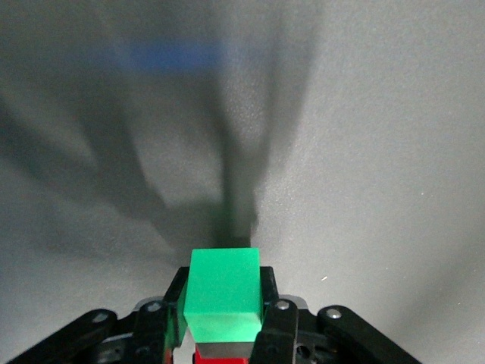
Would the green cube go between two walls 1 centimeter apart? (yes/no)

no

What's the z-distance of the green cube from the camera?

12.5 centimeters

